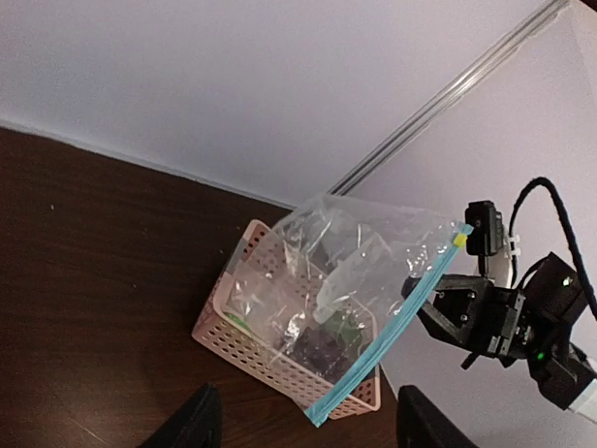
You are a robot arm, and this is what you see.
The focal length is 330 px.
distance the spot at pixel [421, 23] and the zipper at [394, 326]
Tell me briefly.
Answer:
The Euclidean distance from the spot at pixel [421, 23] to the zipper at [394, 326] measures 58.4 centimetres.
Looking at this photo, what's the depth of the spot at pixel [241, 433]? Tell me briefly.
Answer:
The depth of the spot at pixel [241, 433] is 33.8 centimetres.
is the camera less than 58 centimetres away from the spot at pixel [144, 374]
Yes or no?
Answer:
Yes.
